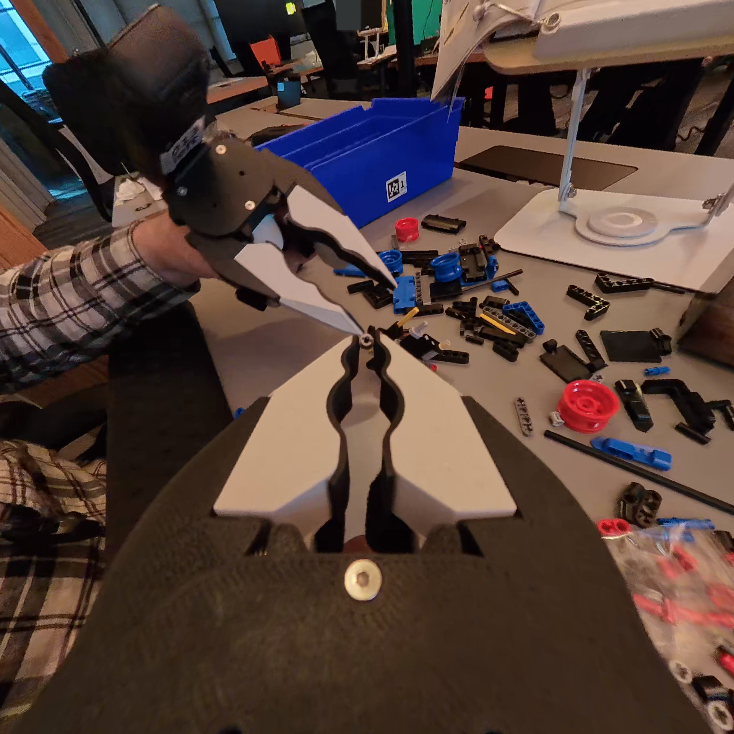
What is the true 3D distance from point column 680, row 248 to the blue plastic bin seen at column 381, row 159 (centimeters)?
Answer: 35.3 cm
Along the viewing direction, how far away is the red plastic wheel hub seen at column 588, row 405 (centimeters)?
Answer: 20.9 cm
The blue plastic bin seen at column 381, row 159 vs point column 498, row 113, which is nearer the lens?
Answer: The blue plastic bin seen at column 381, row 159
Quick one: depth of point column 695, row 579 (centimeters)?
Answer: 14.7 cm
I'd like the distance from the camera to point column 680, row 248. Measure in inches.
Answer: 11.9 in
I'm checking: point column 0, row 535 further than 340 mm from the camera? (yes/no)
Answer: No
